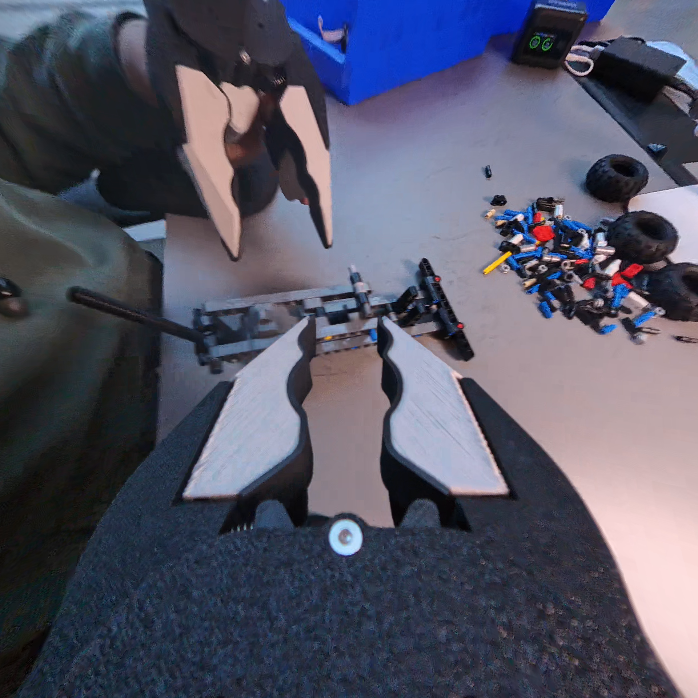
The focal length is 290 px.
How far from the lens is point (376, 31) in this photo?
12.84 inches

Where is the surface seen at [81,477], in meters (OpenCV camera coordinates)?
(-0.163, 0.079, 0.179)

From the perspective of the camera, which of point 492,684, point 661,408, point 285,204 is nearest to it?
point 492,684

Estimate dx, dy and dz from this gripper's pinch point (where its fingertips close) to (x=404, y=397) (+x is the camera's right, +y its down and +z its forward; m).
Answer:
(0.016, 0.029, -0.065)

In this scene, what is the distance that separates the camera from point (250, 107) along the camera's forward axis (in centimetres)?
20.1

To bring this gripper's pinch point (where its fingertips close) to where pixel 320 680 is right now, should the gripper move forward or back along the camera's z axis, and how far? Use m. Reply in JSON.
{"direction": "back", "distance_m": 0.115}

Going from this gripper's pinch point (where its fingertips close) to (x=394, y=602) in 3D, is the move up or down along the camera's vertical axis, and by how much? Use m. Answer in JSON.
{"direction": "down", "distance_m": 0.053}

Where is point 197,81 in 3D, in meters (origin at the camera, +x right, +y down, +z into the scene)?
(-0.085, -0.149, 0.164)

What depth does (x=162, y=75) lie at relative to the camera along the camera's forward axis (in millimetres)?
155

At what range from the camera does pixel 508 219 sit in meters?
0.307

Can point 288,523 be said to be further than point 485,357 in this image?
No

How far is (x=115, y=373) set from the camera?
0.667 ft

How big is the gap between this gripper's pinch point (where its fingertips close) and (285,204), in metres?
0.218

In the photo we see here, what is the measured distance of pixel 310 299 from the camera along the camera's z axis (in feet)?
0.681

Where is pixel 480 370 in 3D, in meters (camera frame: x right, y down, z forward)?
(0.108, 0.018, 0.240)

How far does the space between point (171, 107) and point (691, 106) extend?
0.680 meters

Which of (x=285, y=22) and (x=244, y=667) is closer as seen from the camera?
(x=244, y=667)

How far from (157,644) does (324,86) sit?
54.1cm

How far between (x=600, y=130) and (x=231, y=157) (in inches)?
18.62

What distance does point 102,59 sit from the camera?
0.671 ft

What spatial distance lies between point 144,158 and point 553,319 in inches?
16.45

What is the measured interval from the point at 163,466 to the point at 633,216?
1.375ft

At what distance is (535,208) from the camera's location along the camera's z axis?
1.037 ft

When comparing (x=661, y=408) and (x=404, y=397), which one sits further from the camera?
(x=661, y=408)

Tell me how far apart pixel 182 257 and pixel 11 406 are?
169 millimetres

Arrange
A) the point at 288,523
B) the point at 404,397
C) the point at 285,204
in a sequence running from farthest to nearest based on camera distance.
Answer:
the point at 285,204 > the point at 404,397 > the point at 288,523

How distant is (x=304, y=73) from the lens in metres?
0.197
